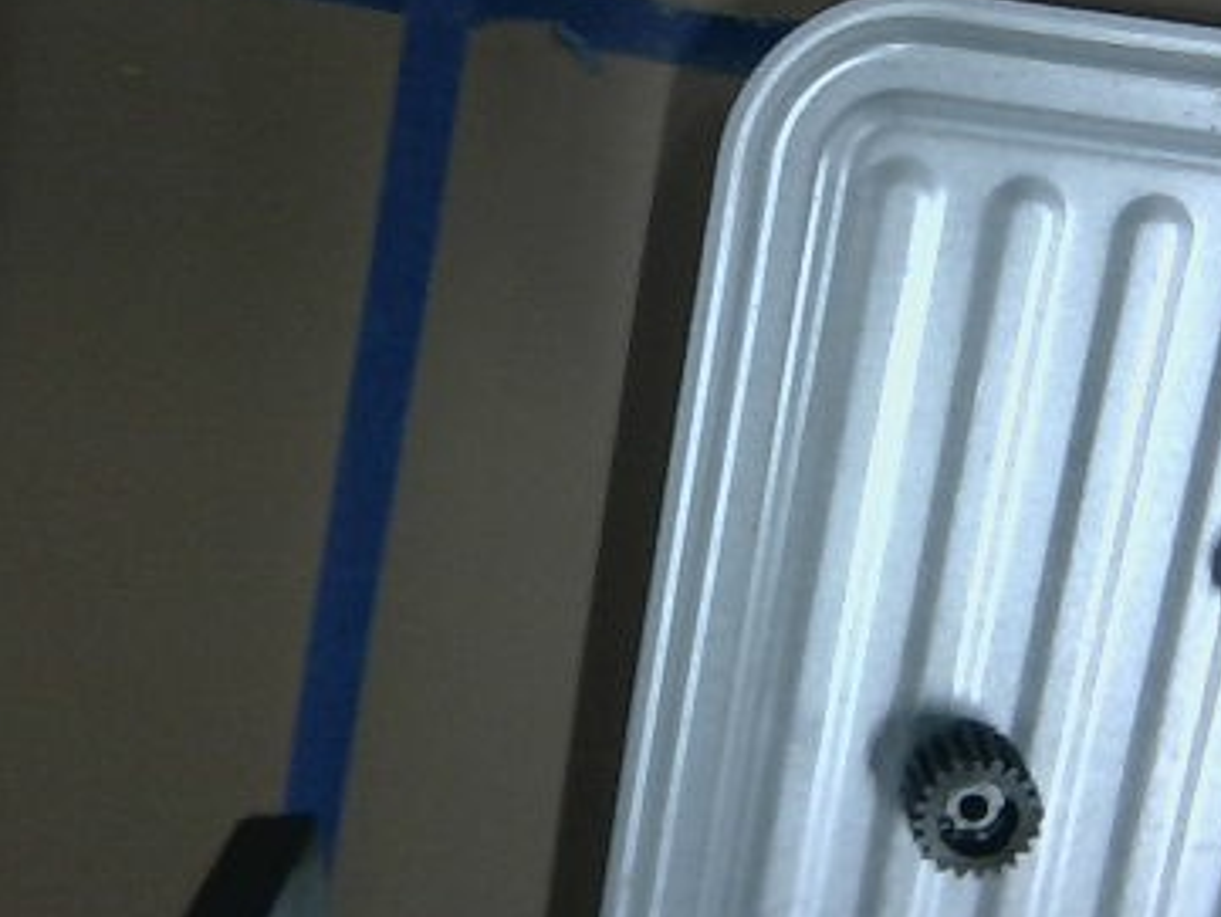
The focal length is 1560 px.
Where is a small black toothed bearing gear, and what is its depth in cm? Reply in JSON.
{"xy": [975, 810], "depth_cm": 24.8}
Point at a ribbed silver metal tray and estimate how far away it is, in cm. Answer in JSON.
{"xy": [1070, 285], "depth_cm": 24.1}
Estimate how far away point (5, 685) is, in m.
0.26
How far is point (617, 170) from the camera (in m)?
0.24
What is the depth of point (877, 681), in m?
0.25
